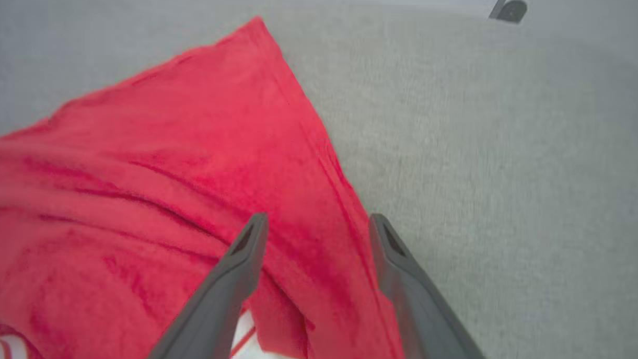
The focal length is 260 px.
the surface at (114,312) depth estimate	168 mm.
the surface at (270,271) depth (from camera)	177 mm.
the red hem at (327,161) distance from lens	214 mm.
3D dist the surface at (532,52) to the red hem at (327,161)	272 mm.
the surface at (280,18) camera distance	294 mm.
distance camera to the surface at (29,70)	264 mm.
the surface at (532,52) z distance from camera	283 mm.
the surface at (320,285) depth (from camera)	180 mm.
